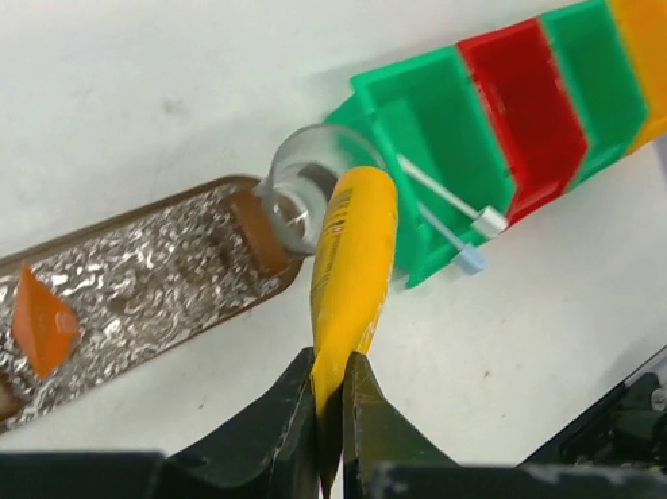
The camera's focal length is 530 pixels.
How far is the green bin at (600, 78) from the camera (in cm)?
57.6
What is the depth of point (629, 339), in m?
0.67
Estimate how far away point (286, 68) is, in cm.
47.3
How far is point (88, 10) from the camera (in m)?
0.40
